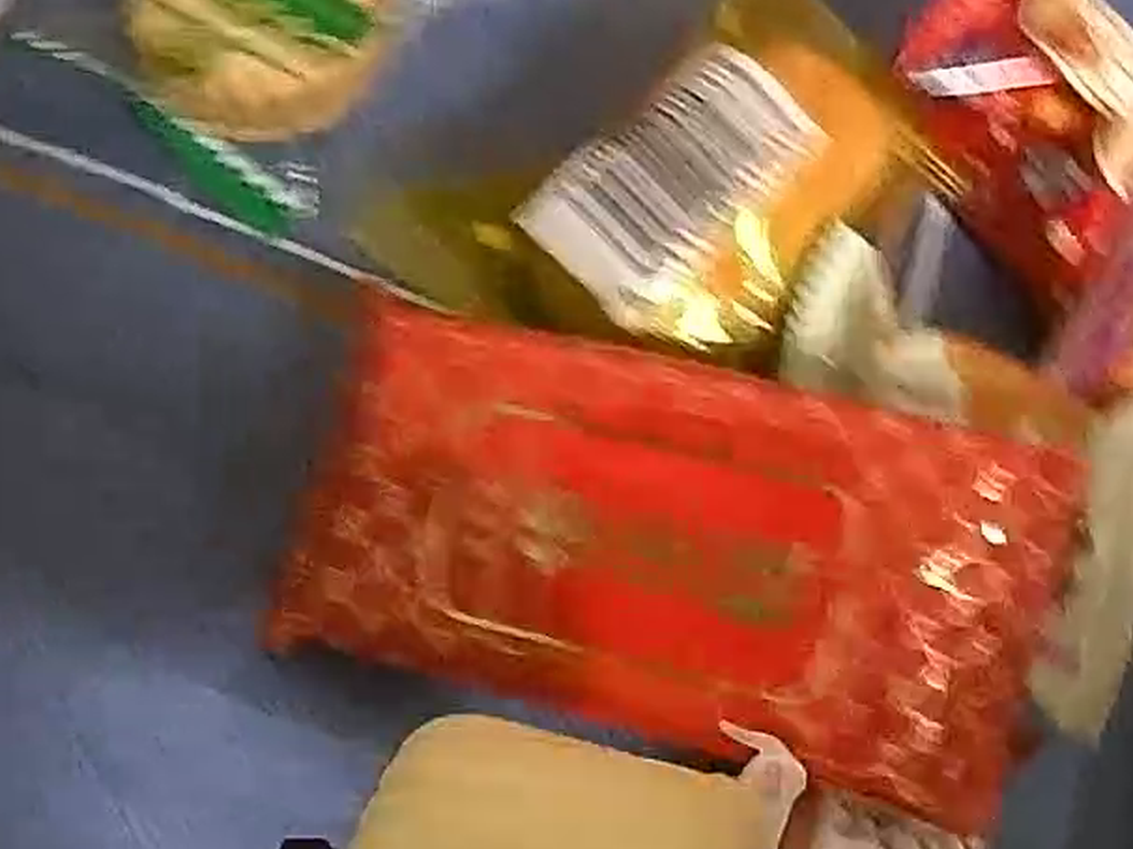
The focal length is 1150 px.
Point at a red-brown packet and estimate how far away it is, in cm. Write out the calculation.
Pixel: (621, 537)
Edge pixels: (325, 458), (1037, 647)
Size in the image = √((1037 − 325)² + (647 − 458)²) = 737 px
Real size ≈ 12.5 cm
Distance from the camera = focal length × real size / size in the image = 1150 × 12.5 / 737 = 19.5 cm
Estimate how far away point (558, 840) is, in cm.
10.8
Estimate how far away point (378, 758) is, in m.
0.190
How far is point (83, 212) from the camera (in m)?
0.200
